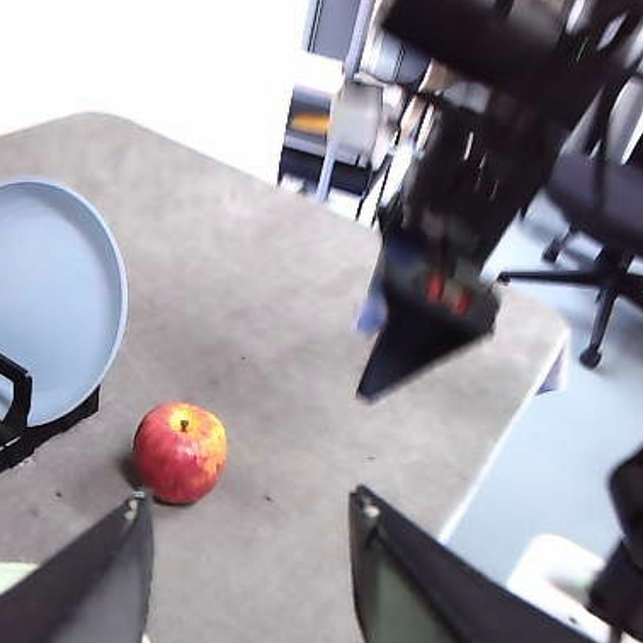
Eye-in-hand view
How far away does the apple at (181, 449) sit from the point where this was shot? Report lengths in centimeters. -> 57
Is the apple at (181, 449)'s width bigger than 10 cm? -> no
